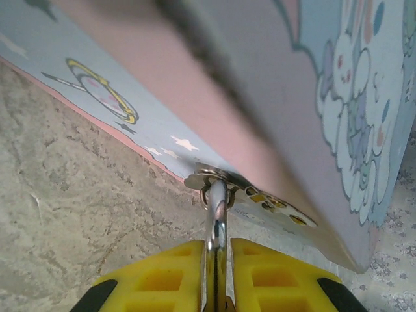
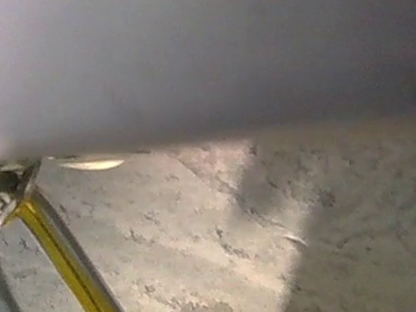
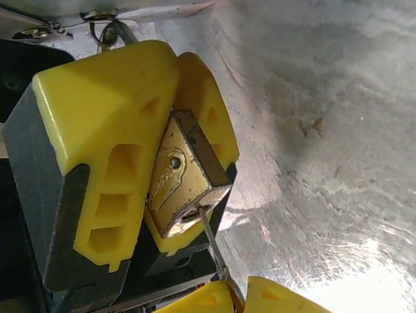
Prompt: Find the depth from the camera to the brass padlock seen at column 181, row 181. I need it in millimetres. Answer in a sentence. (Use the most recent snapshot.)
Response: The brass padlock seen at column 181, row 181 lies at roughly 92mm from the camera.

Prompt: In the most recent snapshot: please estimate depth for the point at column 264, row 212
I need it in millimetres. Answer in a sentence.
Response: As far as I can tell, the point at column 264, row 212 is 136mm from the camera.

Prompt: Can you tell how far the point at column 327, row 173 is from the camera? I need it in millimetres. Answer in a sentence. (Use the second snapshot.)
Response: The distance between the camera and the point at column 327, row 173 comes out to 91mm.

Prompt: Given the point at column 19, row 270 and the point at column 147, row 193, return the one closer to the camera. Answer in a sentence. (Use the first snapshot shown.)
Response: Measured from the camera, the closer of the point at column 19, row 270 and the point at column 147, row 193 is the point at column 19, row 270.

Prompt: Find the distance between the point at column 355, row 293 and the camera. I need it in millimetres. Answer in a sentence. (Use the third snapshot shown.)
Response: The camera is separated from the point at column 355, row 293 by 80mm.

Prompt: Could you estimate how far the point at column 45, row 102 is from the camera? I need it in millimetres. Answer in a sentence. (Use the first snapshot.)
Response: The point at column 45, row 102 appears at a camera distance of 76mm.

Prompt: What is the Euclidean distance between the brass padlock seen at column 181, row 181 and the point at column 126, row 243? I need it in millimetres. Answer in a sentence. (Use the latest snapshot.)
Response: The actual distance between the brass padlock seen at column 181, row 181 and the point at column 126, row 243 is close to 29mm.

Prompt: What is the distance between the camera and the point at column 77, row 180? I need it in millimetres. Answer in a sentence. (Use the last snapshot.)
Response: The z-distance from the camera to the point at column 77, row 180 is 86mm.

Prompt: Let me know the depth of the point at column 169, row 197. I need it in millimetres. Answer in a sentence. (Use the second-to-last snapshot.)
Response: The point at column 169, row 197 sits 103mm from the camera.

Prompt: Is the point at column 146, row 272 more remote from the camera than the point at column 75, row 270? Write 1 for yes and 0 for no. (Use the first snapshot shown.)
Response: 0

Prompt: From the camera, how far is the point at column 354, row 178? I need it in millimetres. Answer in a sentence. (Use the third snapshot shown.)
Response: Measured from the camera, the point at column 354, row 178 is 70mm away.

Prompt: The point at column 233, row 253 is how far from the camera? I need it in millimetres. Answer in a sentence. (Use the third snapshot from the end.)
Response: The depth at the point at column 233, row 253 is 77mm.

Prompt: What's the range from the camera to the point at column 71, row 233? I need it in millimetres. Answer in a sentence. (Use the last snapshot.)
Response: The estimated depth of the point at column 71, row 233 from the camera is 91mm.

